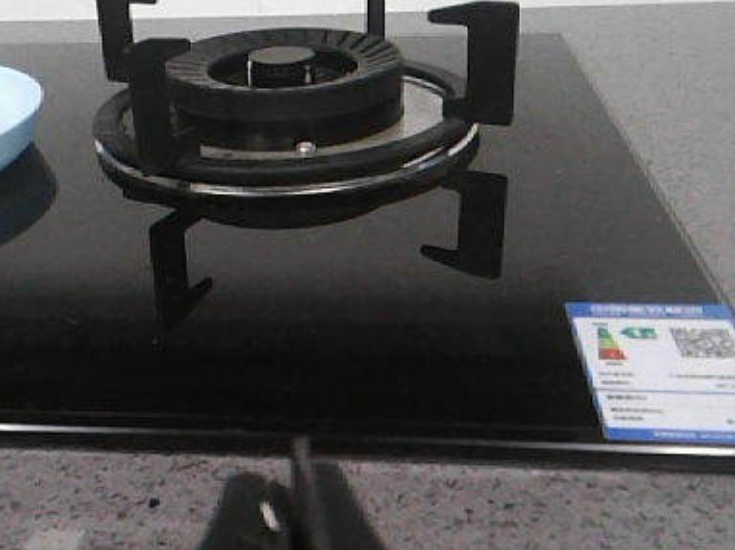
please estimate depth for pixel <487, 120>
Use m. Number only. 0.404
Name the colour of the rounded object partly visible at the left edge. Light blue
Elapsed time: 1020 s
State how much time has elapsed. 1020 seconds
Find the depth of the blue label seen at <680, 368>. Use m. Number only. 0.262
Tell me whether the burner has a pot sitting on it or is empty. The burner is empty, with nothing sitting on it.
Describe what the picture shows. A glossy black gas stove with a burner and a printed energy label sits on a speckled grey countertop, with part of a light blue object at the left and dark gripper tips at the bottom.
